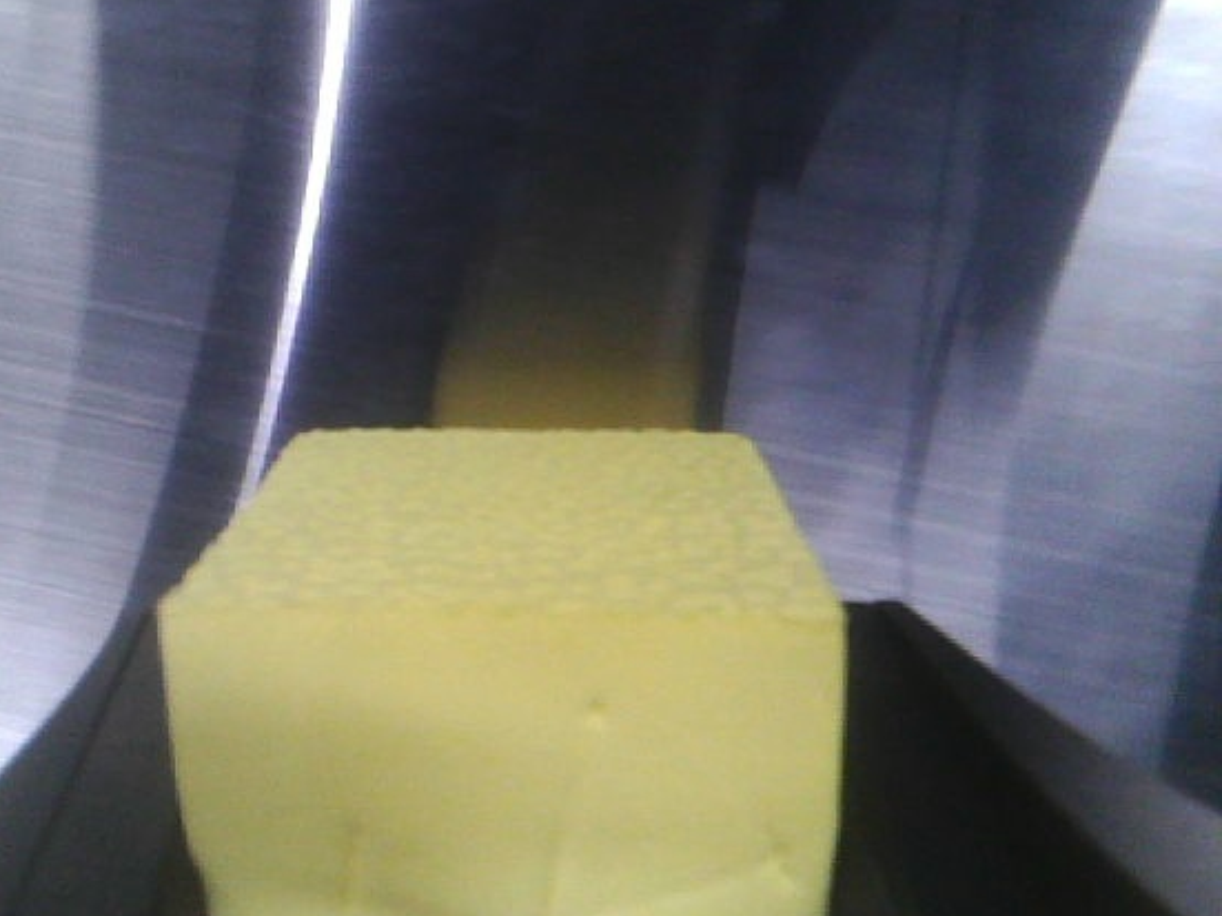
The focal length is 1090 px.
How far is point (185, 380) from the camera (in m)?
0.168
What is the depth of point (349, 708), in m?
0.073
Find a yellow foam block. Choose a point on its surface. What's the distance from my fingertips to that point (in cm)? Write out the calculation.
Where the fingertips would meet: pixel (512, 654), depth ≈ 12.0 cm
Yellow foam block: pixel (504, 686), depth ≈ 7.2 cm
Ahead = object depth - fingertip depth = 7.2 - 12.0 = -4.8 cm
Right of the fingertips ≈ -0.1 cm
Down from the fingertips ≈ -1.0 cm
Straight-line distance = √(ahead² + right² + down²) = √((-4.8)² + (-0.1)² + (-1.0)²) = 4.9 cm
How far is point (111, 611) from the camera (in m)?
0.176
